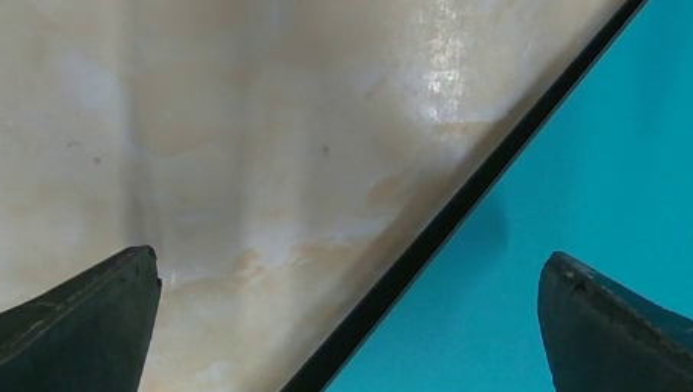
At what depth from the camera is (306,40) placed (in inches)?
5.74

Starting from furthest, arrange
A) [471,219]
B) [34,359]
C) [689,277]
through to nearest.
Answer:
1. [689,277]
2. [471,219]
3. [34,359]

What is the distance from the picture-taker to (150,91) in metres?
0.143

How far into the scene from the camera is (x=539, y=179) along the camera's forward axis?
16.3 cm

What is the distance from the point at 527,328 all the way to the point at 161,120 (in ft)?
0.354

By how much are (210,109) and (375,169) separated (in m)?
0.042

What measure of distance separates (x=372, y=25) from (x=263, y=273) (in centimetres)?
6.5

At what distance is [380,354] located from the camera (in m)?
0.168

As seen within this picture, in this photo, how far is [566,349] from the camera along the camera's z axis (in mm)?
129

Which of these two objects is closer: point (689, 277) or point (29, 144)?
point (29, 144)

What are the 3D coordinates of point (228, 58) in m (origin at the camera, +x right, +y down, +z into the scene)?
(-0.026, -0.030, 0.144)

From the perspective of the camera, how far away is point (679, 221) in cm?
17.8

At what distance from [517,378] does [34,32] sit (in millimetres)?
146

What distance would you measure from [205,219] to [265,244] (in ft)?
0.052

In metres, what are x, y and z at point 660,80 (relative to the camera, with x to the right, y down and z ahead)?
(0.077, -0.029, 0.162)

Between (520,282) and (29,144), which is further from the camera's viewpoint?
(520,282)

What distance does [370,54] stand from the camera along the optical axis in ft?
0.492

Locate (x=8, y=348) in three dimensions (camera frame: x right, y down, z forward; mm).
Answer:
(-46, 21, 90)

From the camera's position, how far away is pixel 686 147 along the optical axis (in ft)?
0.561

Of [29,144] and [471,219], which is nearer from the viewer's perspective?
[29,144]

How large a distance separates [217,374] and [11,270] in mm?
57

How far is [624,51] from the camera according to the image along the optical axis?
157 mm

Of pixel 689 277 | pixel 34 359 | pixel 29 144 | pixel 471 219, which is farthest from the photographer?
pixel 689 277
